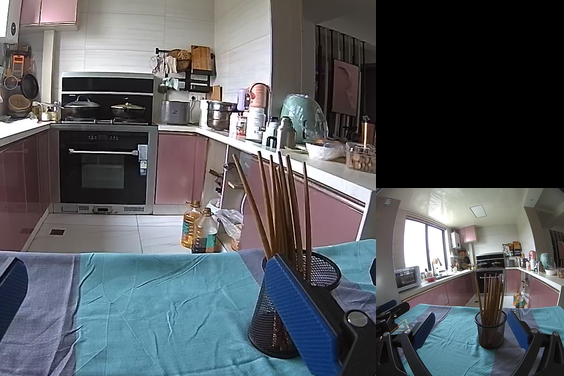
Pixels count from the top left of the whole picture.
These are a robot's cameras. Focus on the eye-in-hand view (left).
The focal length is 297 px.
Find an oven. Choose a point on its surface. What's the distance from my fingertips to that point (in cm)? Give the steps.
Where the fingertips would meet: pixel (144, 251), depth ~ 13.1 cm
Oven: pixel (107, 171), depth ~ 252.2 cm
Forward = object depth - fingertip depth = 252.2 - 13.1 = 239.1 cm
Right of the fingertips ~ -32.1 cm
Down from the fingertips ~ -6.0 cm
Distance = sqrt(forward**2 + right**2 + down**2) = sqrt(239.1**2 + (-32.1)**2 + (-6.0)**2) = 241.3 cm
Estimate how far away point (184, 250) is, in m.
2.018
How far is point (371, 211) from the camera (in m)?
0.633
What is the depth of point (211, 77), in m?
2.933
